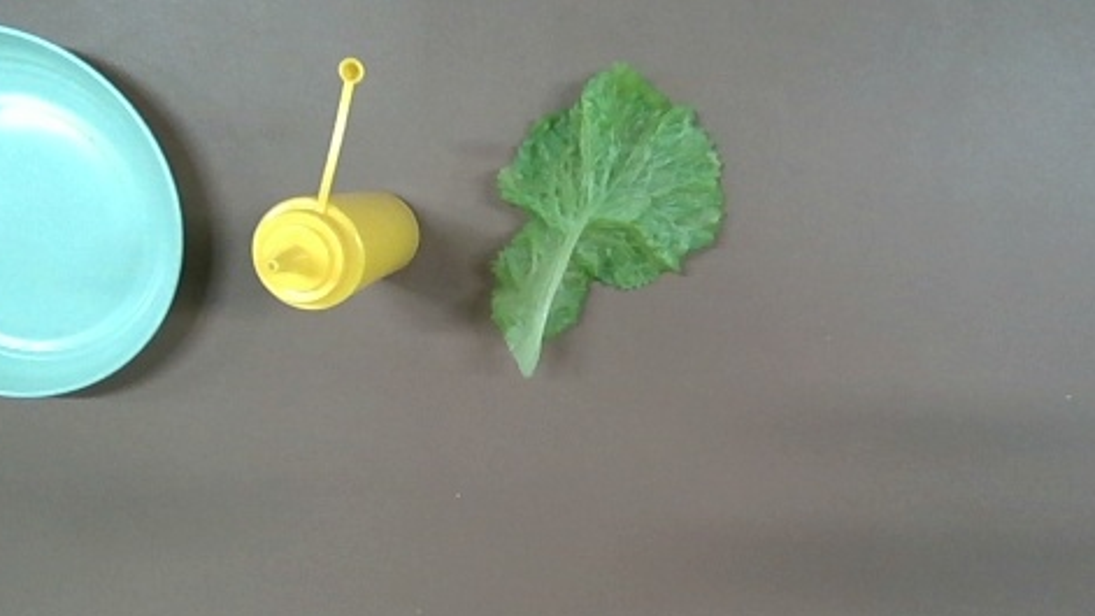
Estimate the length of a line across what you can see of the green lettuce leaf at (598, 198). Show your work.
Actual size ~ 14.1 cm
Edges: (493, 273), (700, 127)
Size in pixels = sqrt((700 - 493)**2 + (273 - 127)**2) = 253 px
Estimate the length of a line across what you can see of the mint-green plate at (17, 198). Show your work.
Actual size ~ 19.7 cm
Edges: (18, 31), (18, 396)
Size in pixels = 396 - 31 = 365 px
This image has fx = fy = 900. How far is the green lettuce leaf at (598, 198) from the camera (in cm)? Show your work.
Distance from the camera = focal length * actual size / size in pixels = 900 * 14.1 / 253 = 50.2 cm
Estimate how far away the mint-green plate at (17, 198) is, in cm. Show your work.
Distance from the camera = focal length * actual size / size in pixels = 900 * 19.7 / 365 = 48.6 cm
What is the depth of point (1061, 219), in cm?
52.4
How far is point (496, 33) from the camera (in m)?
0.492
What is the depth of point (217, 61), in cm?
49.1
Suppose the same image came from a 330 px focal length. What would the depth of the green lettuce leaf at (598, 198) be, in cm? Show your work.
Distance from the camera = focal length * actual size / size in pixels = 330 * 14.1 / 253 = 18.4 cm
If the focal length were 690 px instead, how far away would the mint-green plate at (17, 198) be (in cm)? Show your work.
Distance from the camera = focal length * actual size / size in pixels = 690 * 19.7 / 365 = 37.2 cm
